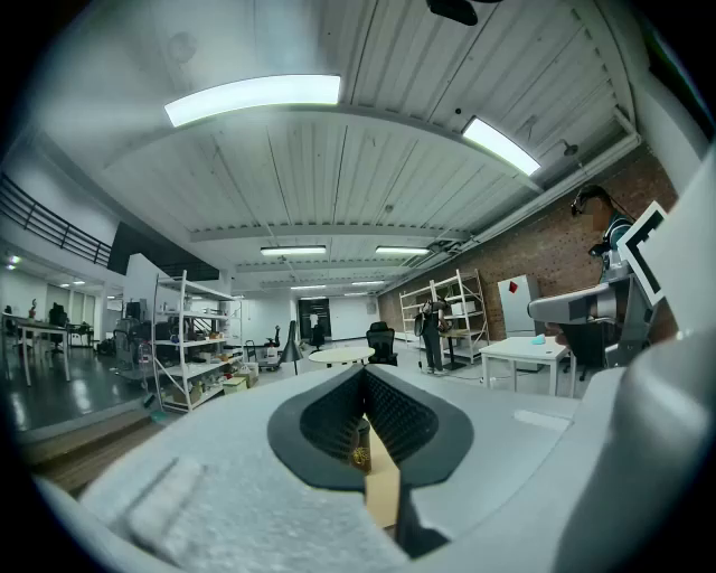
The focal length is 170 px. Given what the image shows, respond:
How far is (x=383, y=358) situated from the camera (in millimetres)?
2696

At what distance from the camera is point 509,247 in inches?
102.18

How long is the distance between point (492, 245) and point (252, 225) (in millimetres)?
4602

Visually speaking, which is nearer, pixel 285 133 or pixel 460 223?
pixel 285 133

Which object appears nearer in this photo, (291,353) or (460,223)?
(291,353)

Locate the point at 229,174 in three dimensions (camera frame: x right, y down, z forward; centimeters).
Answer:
(-146.3, -123.3, 141.0)

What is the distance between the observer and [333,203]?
7.429 feet

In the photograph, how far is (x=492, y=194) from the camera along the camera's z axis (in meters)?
2.080

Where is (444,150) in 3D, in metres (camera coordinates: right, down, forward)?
(0.908, -1.447, 1.436)

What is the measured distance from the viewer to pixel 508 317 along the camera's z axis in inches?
86.46

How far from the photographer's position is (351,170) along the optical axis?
172.0 cm

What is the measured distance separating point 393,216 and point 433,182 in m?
0.909

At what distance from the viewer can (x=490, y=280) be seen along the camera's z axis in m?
3.086

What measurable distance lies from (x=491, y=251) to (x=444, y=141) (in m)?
2.781

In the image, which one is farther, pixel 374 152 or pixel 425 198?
pixel 425 198

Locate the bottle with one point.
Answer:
[358,457]

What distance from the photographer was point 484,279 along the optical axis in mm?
3229

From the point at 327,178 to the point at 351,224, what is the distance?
3.621 feet
